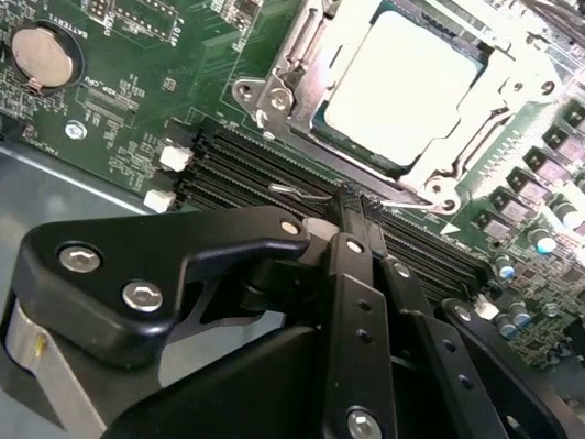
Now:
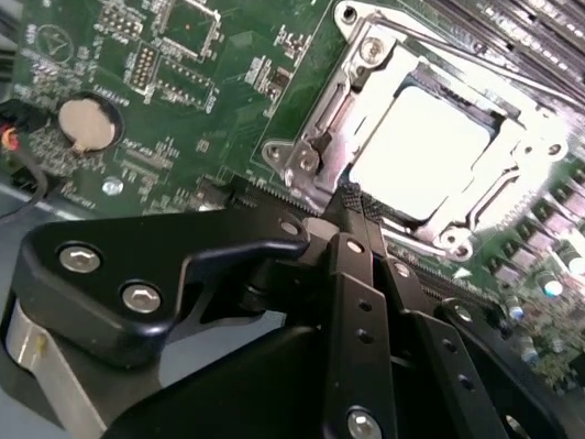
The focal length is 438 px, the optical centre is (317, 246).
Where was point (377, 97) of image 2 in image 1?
[353, 24]
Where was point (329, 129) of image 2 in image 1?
[302, 62]
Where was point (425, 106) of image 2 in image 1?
[405, 33]
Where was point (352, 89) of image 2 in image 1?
[325, 16]
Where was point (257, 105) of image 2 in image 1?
[225, 37]
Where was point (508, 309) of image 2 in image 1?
[499, 269]
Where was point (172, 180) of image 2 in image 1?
[138, 124]
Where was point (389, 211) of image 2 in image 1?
[371, 159]
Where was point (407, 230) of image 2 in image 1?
[390, 180]
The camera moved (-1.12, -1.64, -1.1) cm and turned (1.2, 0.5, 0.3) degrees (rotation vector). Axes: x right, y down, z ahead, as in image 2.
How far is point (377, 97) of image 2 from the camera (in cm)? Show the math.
Same point in image 1: (353, 24)
Lens distortion: small
Without the rotation = (353, 24) rotated by (-1.2, -0.5, -0.3) degrees = (348, 35)
Shift in y = 35 - 97 = -62 px
Pixels from centre = 35 - 246 = -211 px
Depth = (focal length * move down - pixels from centre * move ahead) / shift = (438 * (-1.64) - (-211) * (-1.1)) / (-62) = (-718.32 - 232.1) / (-62) = -950.42 / (-62) = 15.3 cm
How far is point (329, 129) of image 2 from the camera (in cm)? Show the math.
Same point in image 1: (302, 62)
Lens distortion: small
Without the rotation = (302, 62) rotated by (-1.2, -0.5, -0.3) degrees = (297, 73)
Shift in y = 73 - 129 = -56 px
Pixels from centre = 73 - 246 = -173 px
Depth = (focal length * move down - pixels from centre * move ahead) / shift = (438 * (-1.64) - (-173) * (-1.1)) / (-56) = (-718.32 - 190.3) / (-56) = -908.62 / (-56) = 16.2 cm
